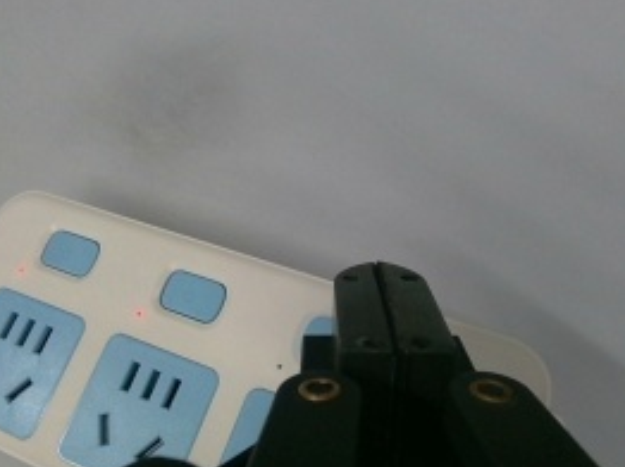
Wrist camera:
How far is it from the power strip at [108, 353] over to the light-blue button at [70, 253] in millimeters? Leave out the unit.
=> 34
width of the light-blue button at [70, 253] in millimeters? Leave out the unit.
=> 12
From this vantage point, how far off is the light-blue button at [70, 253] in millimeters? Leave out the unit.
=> 150
